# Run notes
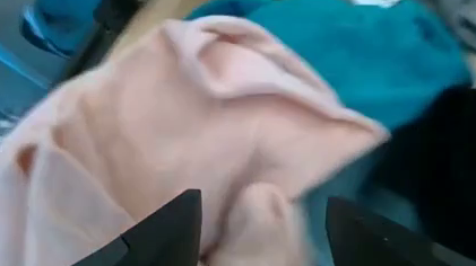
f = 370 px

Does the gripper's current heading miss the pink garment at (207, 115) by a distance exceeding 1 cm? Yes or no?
yes
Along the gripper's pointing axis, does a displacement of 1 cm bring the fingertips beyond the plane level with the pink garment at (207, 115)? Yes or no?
no
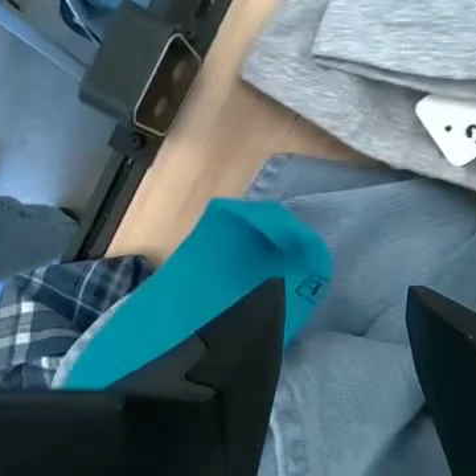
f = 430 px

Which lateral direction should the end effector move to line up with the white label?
right
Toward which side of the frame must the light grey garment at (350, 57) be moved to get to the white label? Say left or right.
right
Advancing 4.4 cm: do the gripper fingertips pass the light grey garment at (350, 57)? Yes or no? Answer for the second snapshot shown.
no
